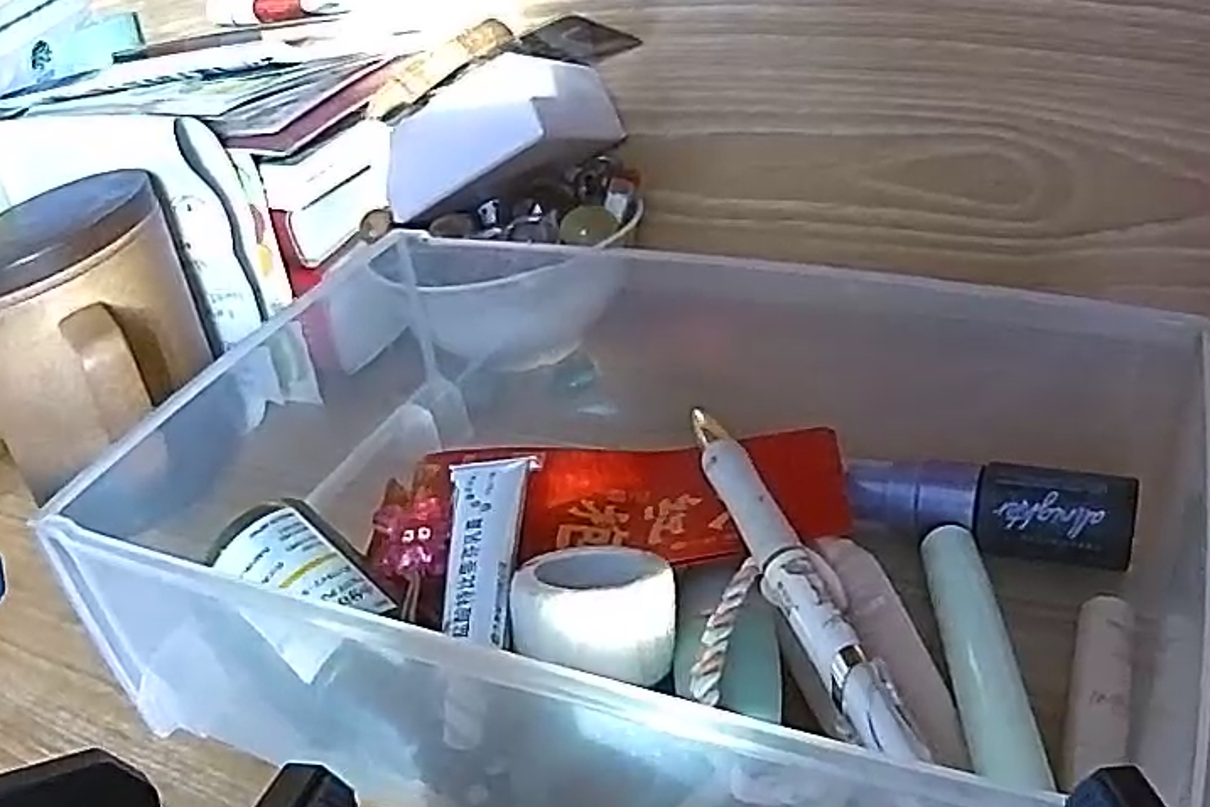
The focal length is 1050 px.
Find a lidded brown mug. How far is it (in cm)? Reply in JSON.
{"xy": [75, 323], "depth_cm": 28.0}
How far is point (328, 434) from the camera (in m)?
0.31
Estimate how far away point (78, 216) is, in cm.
29.1
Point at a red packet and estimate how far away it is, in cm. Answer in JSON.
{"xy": [691, 495], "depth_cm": 28.4}
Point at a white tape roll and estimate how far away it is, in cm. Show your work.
Pixel: (593, 615)
Edges: (511, 608), (676, 620)
Span in the image = sqrt((676 - 511)^2 + (620 - 608)^2) = 165 px
True span: about 3.7 cm
Depth = focal length * true span / span in the image = 1050 * 3.7 / 165 = 23.5 cm
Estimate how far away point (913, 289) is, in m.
0.27
